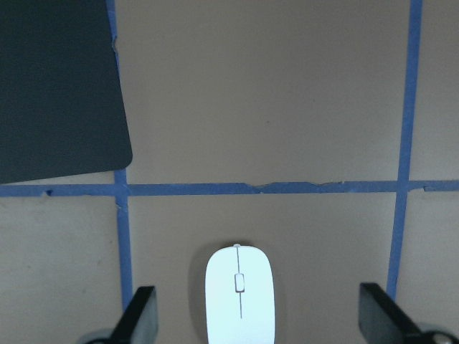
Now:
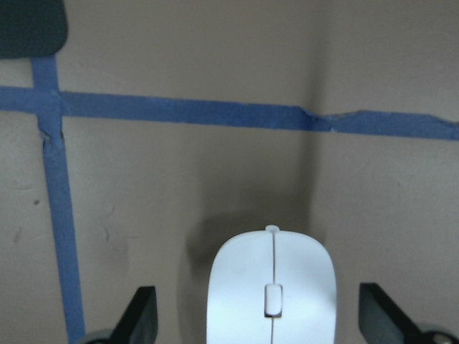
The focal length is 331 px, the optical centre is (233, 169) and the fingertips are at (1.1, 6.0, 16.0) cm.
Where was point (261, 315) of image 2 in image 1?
[233, 291]
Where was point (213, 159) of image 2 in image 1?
[204, 212]
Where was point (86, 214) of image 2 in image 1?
[138, 247]
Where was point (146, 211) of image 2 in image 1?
[170, 242]
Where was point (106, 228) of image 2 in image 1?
[148, 254]
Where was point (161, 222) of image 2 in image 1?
[179, 247]
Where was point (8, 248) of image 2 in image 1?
[94, 268]
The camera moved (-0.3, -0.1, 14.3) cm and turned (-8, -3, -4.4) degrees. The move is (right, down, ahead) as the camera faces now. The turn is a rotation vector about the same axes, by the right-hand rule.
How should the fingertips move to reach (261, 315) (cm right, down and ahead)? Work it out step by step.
Match in image 1: (233, 291)
Lens distortion: small
Corrected for the turn = (233, 291) rotated by (8, 3, 4.4) degrees = (243, 241)
Parallax in y = 241 - 315 = -74 px
Pixels from centre = 241 - 169 = 72 px
Depth = (focal length × move down - pixels from centre × move ahead) / parallax = (331 × (-0.1) - 72 × 14.3) / (-74) = (-33.1 - 1029.6) / (-74) = -1062.7 / (-74) = 14.4 cm
Right of the camera = (x - centre x) × depth / focal length = (261 - 233) × 14.4 / 331 = 1.2 cm
Down from the camera = (y - centre y) × depth / focal length = (315 - 169) × 14.4 / 331 = 6.4 cm
From the fingertips = (right, down, depth) - fingertips = (1.2, 6.4, 14.4) - (1.1, 6.0, 16.0) = (0.1, 0.4, -1.6) cm
Would closing now pinch that exact spot? yes
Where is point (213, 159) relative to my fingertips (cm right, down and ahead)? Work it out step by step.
Match in image 1: (204, 212)
Lens distortion: small
Corrected for the turn = (204, 212) rotated by (8, 3, 4.4) degrees = (220, 164)
Parallax in x = 220 - 213 = 7 px, too small to triangulate
Estimated depth ≈ 14.2 cm
Right of the camera = (x - centre x) × depth / focal length = (213 - 233) × 14.2 / 331 = -0.9 cm
Down from the camera = (y - centre y) × depth / focal length = (159 - 169) × 14.2 / 331 = -0.4 cm
From the fingertips = (right, down, depth) - fingertips = (-0.9, -0.4, 14.2) - (1.1, 6.0, 16.0) = (-2.0, -6.4, -1.8) cm
Would closing now pinch that exact spot? no
